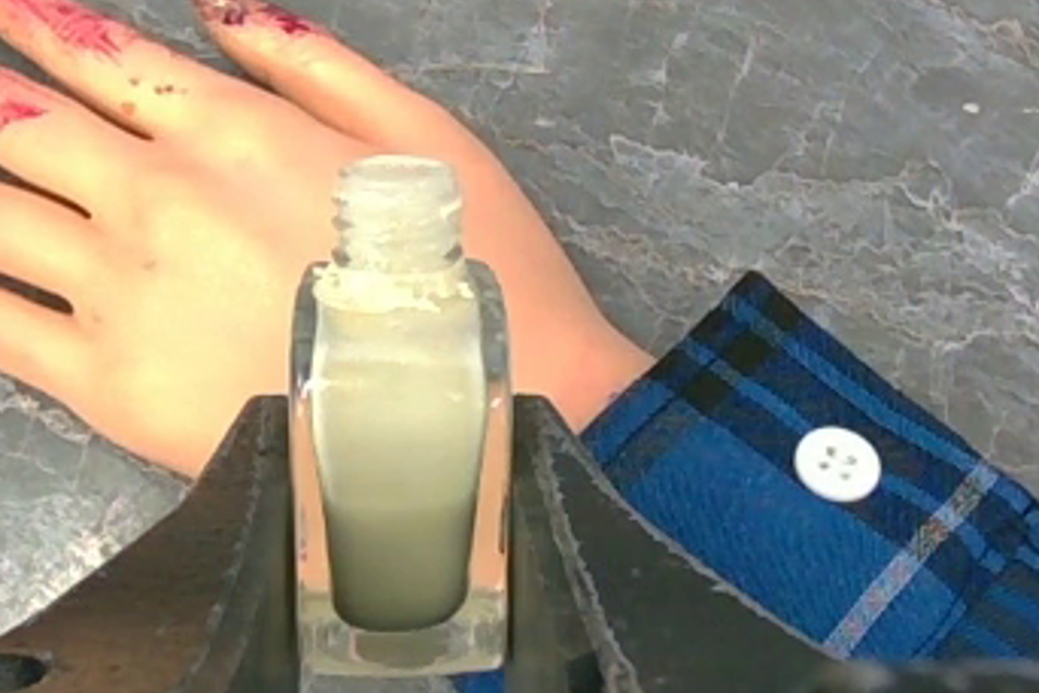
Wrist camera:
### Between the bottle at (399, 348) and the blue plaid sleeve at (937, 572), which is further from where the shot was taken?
Between the blue plaid sleeve at (937, 572) and the bottle at (399, 348), the object deeper in the scene is the blue plaid sleeve.

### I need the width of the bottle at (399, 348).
The true width of the bottle at (399, 348) is 2 centimetres.

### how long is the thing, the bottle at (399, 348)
The length of the bottle at (399, 348) is about 5 centimetres.

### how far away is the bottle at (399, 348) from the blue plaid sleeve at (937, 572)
In the real scene, the blue plaid sleeve at (937, 572) and the bottle at (399, 348) are separated by 11 centimetres, point to point.

